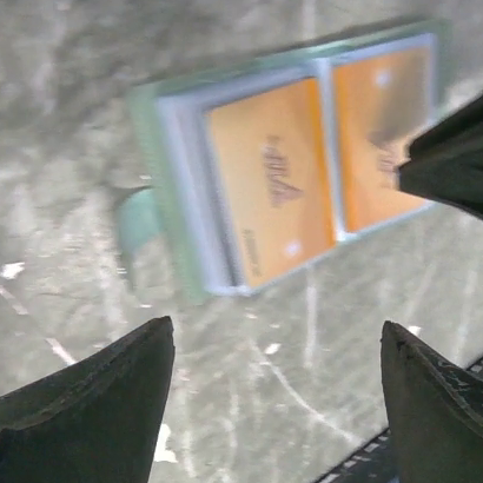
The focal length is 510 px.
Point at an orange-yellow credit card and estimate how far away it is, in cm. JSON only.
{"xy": [265, 128], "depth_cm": 21.9}
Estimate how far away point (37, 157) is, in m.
0.197
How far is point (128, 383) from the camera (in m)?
0.109
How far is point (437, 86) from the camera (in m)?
0.268
